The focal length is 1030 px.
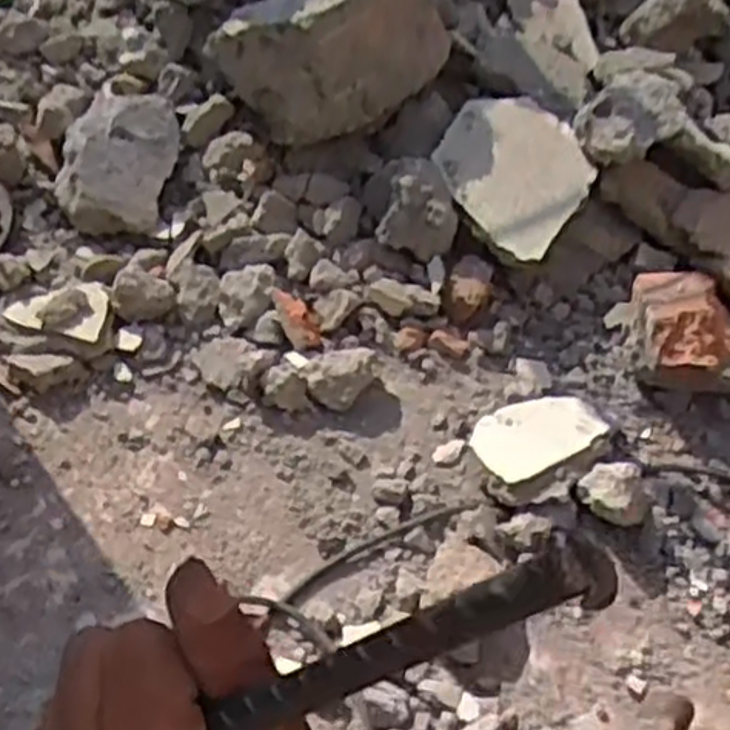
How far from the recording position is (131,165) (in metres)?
0.891

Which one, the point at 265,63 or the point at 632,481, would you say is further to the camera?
the point at 265,63

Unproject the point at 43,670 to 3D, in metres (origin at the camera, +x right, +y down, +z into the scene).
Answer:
(-0.217, 0.207, 0.680)

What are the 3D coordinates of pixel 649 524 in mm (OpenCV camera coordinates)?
(207, 117, 768)

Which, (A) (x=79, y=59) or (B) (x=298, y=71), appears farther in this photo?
(A) (x=79, y=59)

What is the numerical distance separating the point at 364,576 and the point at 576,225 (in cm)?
35.2

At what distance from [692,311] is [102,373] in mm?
470

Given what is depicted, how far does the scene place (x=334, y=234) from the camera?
0.878 m

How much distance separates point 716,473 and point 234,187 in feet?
1.530

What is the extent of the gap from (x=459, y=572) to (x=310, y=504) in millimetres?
130

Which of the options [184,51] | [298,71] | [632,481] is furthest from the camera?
[184,51]

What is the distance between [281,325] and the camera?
0.836 m

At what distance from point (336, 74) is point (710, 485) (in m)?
0.448

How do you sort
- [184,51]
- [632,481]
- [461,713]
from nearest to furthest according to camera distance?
[461,713], [632,481], [184,51]

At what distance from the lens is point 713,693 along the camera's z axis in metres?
0.717

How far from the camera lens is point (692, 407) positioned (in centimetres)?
83.8

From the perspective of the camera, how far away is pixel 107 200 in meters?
0.877

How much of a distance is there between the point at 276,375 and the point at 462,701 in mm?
283

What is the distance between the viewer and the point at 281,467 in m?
0.792

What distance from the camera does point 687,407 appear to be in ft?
2.749

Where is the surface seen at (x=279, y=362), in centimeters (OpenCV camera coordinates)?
(-6.8, -0.2, 81.5)

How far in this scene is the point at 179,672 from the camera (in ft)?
0.884
